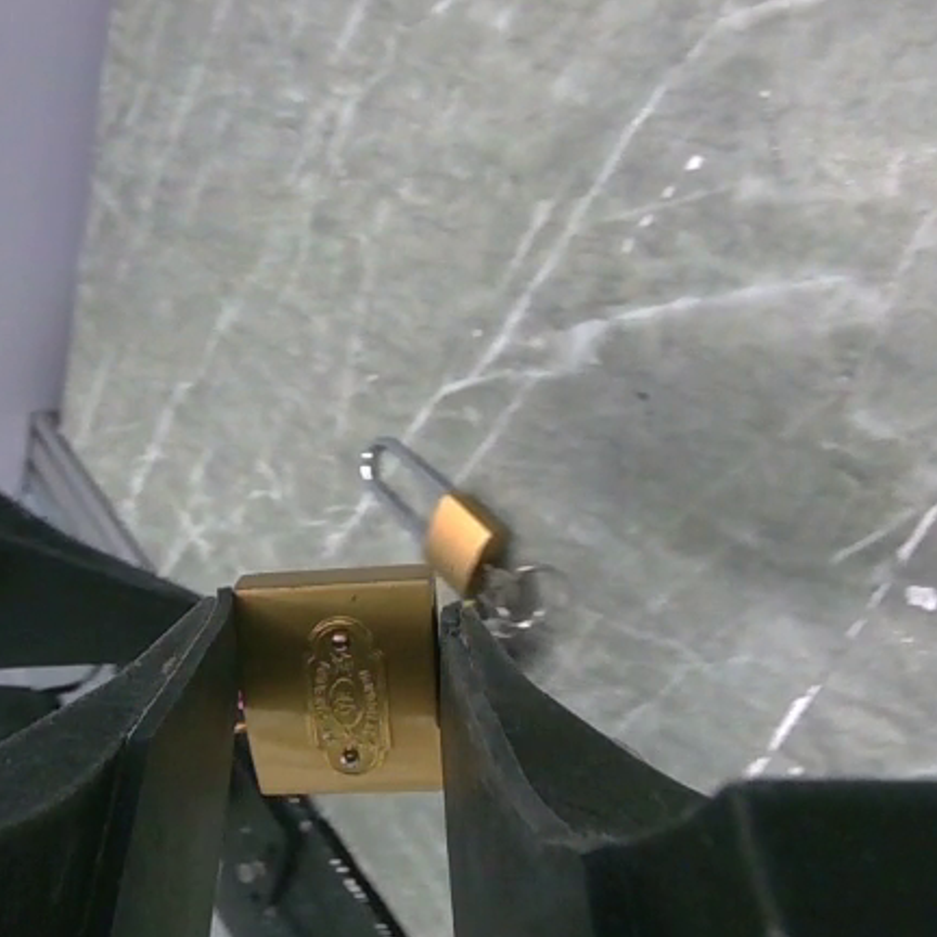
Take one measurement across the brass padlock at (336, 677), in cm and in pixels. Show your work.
True span ≈ 3.5 cm
Edge pixels: (333, 570), (341, 789)
Span in pixels = √((341 − 333)² + (789 − 570)²) = 219 px
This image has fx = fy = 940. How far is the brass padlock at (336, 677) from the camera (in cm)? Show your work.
Distance from the camera = focal length × true span ÷ span in pixels = 940 × 3.5 ÷ 219 = 15.0 cm
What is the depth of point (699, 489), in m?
0.267
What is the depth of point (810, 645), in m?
0.246
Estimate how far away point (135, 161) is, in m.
0.525
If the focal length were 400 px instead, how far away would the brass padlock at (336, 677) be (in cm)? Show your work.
Distance from the camera = focal length × true span ÷ span in pixels = 400 × 3.5 ÷ 219 = 6.4 cm
